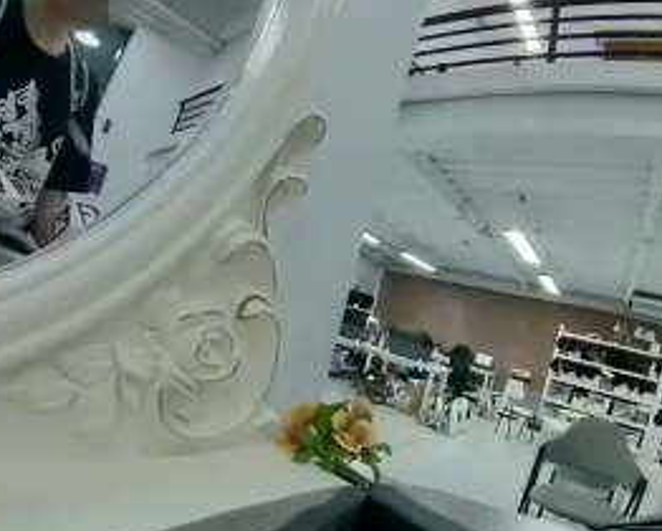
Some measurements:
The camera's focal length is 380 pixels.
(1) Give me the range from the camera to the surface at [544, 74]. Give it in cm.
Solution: 206.3 cm
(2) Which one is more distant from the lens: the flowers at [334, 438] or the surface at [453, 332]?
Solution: the surface at [453, 332]
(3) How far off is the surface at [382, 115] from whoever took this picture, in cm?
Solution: 45.2 cm
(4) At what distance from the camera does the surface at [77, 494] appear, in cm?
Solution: 18.5 cm
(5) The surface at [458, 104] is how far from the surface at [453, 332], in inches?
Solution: 130.6 in
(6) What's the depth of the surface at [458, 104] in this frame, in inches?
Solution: 97.4 in
